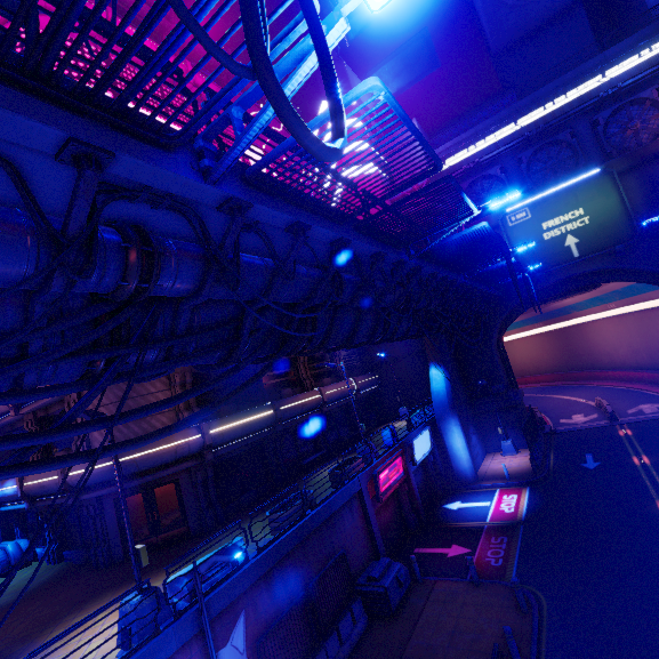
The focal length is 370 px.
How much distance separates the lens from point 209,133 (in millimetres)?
4609

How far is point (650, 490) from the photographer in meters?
18.1

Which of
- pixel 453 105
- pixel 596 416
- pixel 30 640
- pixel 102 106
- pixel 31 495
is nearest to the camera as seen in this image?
pixel 102 106

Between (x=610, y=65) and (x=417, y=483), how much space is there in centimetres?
3245

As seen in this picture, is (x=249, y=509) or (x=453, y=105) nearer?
(x=249, y=509)

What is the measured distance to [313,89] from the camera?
36827 millimetres

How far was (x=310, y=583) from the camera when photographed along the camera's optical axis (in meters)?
13.1

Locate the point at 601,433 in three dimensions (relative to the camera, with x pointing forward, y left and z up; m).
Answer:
(28.00, -20.86, -7.98)

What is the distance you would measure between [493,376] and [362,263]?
24535 millimetres

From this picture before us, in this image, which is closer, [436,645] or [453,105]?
[436,645]

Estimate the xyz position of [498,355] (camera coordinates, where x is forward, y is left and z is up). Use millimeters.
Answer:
(31736, -14697, -2290)

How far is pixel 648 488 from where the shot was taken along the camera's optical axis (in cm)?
1836

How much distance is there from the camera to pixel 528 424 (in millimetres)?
26463

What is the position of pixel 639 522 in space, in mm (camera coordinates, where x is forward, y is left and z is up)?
(15829, -13440, -8383)

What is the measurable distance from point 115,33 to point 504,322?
111 ft

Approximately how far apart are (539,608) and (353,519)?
7.31 metres

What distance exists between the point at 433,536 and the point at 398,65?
48.6 meters

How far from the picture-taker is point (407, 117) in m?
4.90

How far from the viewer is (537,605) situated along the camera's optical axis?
1254cm

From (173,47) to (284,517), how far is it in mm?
13988

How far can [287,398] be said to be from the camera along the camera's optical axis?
23.0m

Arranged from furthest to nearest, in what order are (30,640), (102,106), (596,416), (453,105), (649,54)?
(453,105) > (596,416) > (649,54) > (30,640) > (102,106)

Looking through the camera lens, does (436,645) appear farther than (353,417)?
No
